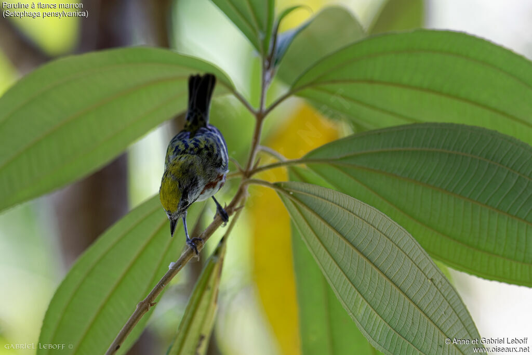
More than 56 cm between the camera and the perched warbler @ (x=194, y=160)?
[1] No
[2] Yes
[1]
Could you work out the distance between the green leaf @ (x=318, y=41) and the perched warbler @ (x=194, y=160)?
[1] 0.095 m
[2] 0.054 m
[1]
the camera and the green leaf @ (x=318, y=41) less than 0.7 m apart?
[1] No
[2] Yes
[2]
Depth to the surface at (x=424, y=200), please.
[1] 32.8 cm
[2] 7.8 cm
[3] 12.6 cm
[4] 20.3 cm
[4]
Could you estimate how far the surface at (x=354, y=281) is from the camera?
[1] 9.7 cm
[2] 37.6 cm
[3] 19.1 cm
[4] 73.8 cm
[3]
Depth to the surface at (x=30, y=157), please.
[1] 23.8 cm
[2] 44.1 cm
[1]
